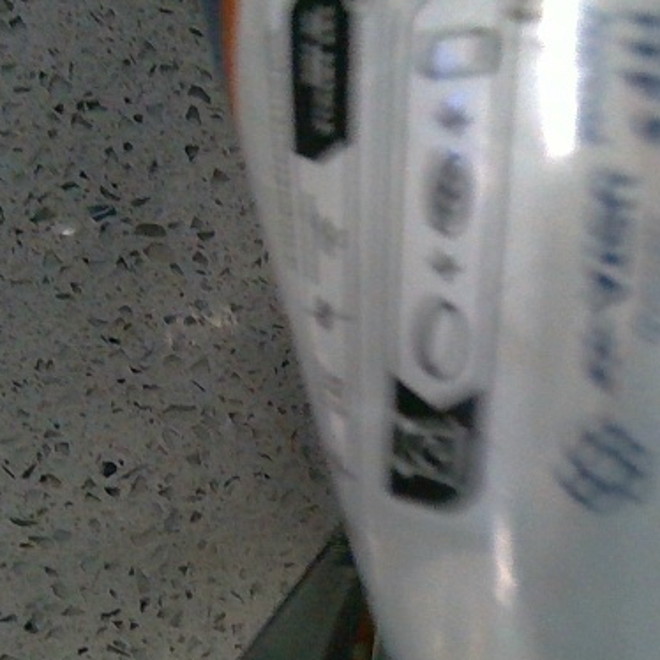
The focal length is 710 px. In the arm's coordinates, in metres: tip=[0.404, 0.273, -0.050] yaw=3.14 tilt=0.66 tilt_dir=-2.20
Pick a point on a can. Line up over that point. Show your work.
Can: pixel (525, 345)
Where the gripper would land: (344, 487)
Error right in the image ≈ -0.020 m (measured parallel to the ground, though from here the point appears right of the landing spot)
Error up in the image ≈ 0.025 m
Image right, in the arm's axes = (cos(yaw), sin(yaw)) = (cos(3.14), sin(3.14)) = (-1.000, 0.002)
Image up, in the arm's axes = (-sin(yaw), cos(yaw)) = (-0.002, -1.000)
Move = error right * image right + error up * image up = -0.020 * (-1.000, 0.002) + 0.025 * (-0.002, -1.000) = (0.020, -0.025) m
Target = tip + move = (0.404, 0.273) + (0.020, -0.025) = (0.424, 0.248) m
Length of the move = sqrt(0.020^2 + (-0.025)^2) = 0.032 m
Lined up before the move (within 0.02 m)? 0.032 >= 0.02, so no
